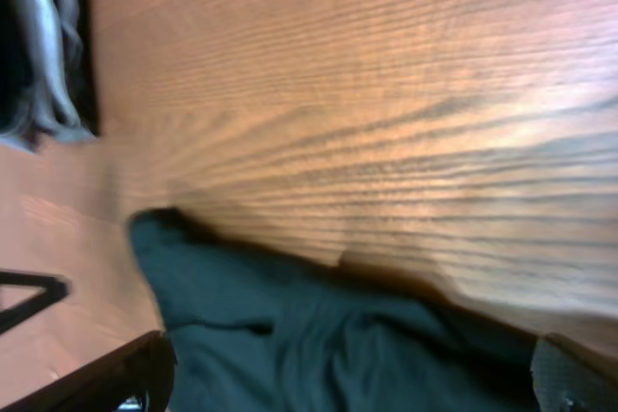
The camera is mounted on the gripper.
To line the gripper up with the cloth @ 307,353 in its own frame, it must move 4.3 inches down.
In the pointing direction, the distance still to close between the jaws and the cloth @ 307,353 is 4.3 inches.
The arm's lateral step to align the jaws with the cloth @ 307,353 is 1.2 inches to the left.
